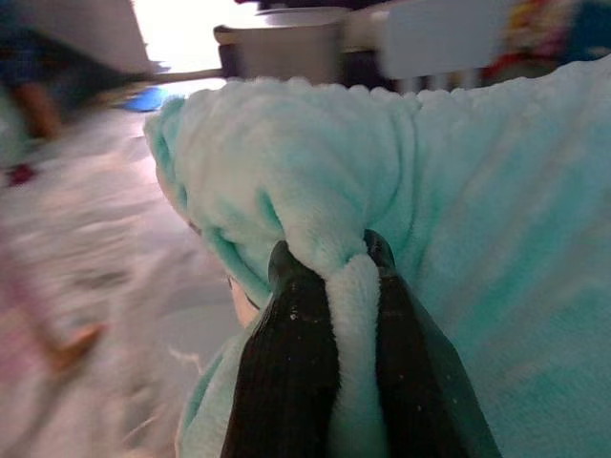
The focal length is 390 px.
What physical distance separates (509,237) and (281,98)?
7.6cm

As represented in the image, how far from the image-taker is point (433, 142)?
12.3 centimetres

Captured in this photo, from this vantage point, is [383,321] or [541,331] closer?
[383,321]

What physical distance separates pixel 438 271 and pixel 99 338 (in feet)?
3.79

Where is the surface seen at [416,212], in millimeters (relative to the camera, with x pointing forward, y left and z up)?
(118, -33, 5)

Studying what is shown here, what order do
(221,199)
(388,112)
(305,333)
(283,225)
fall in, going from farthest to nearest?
(388,112)
(221,199)
(283,225)
(305,333)

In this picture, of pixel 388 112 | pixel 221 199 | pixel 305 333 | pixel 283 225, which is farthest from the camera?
pixel 388 112

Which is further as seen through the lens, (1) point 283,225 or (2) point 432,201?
(2) point 432,201

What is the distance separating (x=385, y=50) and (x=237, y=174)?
1058 mm

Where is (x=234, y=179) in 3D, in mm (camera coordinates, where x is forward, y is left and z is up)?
(99, 19, 12)

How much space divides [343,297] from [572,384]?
0.177ft

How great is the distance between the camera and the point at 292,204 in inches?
3.18

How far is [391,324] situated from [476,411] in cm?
1.8

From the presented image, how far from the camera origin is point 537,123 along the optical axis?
122 millimetres

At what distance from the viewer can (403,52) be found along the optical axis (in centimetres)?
103.5

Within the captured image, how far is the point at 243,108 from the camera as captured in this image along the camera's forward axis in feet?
0.37

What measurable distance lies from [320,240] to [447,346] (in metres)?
0.03

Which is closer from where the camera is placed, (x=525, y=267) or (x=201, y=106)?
(x=525, y=267)

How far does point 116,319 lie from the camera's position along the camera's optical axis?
109.0 cm

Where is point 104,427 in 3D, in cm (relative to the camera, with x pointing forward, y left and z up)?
(87.4, 46.2, -45.3)

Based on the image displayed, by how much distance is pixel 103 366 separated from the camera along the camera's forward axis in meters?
0.98

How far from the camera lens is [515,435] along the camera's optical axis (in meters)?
0.08

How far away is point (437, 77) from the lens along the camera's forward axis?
1.09 meters
